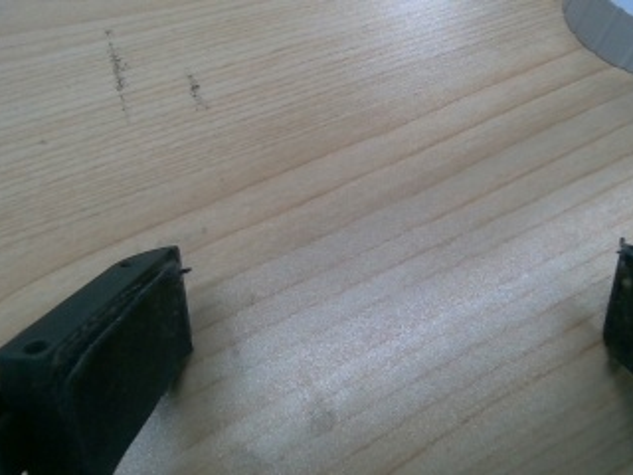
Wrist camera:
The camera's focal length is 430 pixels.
Give the 3D distance separating point (74,343) and point (616,198).
[a] 20 cm
[b] 12 cm
[c] 31 cm
[d] 8 cm

b

Give the 3D distance separating point (56,54) and point (406,373).
[a] 15 cm
[b] 25 cm
[c] 8 cm

a

Give the 3D distance separating point (254,131) and point (321,280).
[a] 9 cm
[b] 5 cm

b

For this image, determine the depth of point (254,131).
[a] 6 cm
[b] 13 cm

b

Need to know how much deeper point (406,373) is than point (74,343).
[a] 3 cm
[b] 5 cm
[c] 14 cm
[d] 9 cm

a

Range to point (450,400)?
[a] 9 cm
[b] 4 cm

a

